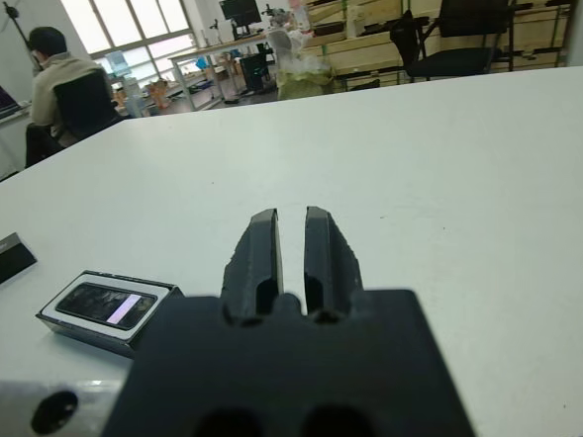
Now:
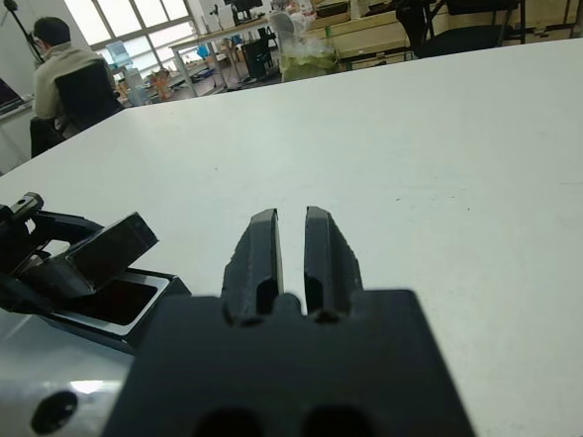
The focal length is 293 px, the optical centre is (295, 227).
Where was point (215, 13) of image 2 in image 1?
[215, 27]
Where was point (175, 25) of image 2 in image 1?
[175, 37]
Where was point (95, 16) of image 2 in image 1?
[96, 25]
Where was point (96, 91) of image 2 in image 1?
[95, 99]
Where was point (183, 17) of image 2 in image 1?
[183, 29]
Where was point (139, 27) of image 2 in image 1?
[139, 37]
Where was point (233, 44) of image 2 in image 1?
[231, 58]
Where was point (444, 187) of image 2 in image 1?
[427, 206]
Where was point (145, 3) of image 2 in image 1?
[146, 15]
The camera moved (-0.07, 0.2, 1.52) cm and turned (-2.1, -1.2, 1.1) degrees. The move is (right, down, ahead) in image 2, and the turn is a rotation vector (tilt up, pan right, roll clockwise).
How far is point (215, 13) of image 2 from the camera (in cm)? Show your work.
In image 1: (215, 27)
Lens distortion: small
Without the rotation = (215, 27) rotated by (2.1, 1.2, -1.1) degrees = (216, 14)
Parallax in x = 216 - 215 = 1 px, too small to triangulate
Depth ≈ 340.0 cm
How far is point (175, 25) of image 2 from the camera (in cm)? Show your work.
In image 1: (175, 37)
Lens distortion: small
Without the rotation = (175, 37) rotated by (2.1, 1.2, -1.1) degrees = (175, 25)
Parallax in x = 175 - 175 = 0 px, too small to triangulate
Depth ≈ 443.9 cm
